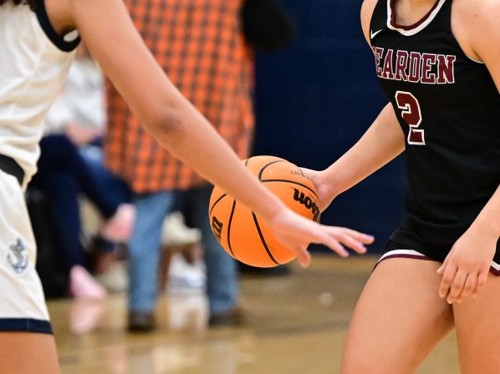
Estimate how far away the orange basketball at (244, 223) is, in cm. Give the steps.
Edges: (265, 155), (265, 268)
Actual size ~ 30.3 cm
Size in the image = 268 - 155 = 113 px
Focal length ~ 2560 px
Depth = focal length * actual size / size in the image = 2560 * 30.3 / 113 = 686.4 cm
